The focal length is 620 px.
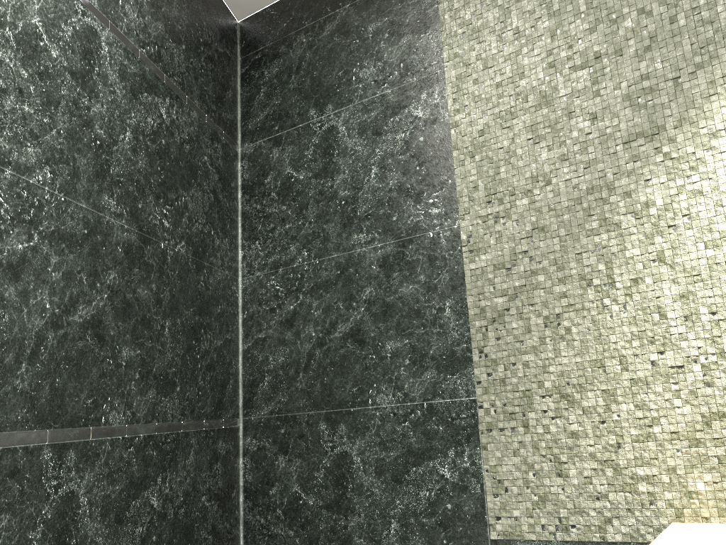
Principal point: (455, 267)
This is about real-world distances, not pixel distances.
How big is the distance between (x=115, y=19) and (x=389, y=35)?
0.90m

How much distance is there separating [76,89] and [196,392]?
1.00 metres

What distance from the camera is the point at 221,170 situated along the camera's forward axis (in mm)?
2431

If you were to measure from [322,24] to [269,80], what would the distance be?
1.09 feet

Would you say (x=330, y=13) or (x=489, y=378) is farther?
(x=330, y=13)

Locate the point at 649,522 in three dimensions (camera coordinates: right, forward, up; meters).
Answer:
(0.49, 1.58, -0.65)

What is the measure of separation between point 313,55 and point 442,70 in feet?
2.13

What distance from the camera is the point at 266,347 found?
2371mm

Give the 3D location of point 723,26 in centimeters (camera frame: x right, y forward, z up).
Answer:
(72, 166, 65)

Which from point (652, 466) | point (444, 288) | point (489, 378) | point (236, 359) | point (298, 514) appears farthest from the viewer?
point (236, 359)

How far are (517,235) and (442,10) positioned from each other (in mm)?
880

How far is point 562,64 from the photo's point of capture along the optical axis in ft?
6.23

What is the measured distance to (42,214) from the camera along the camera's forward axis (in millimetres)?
1423

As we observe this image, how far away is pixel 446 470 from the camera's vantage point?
1.90 metres

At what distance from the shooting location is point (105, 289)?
1.63 meters

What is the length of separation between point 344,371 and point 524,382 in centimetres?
69

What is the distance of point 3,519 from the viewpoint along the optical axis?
1.23 m

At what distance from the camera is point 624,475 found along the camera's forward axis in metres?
1.63

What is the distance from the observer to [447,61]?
6.97 feet

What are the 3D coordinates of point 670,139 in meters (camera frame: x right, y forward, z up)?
(0.59, 1.69, 0.35)

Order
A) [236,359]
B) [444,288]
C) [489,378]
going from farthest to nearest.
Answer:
1. [236,359]
2. [444,288]
3. [489,378]

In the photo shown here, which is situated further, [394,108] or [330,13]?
[330,13]

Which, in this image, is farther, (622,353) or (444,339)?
(444,339)
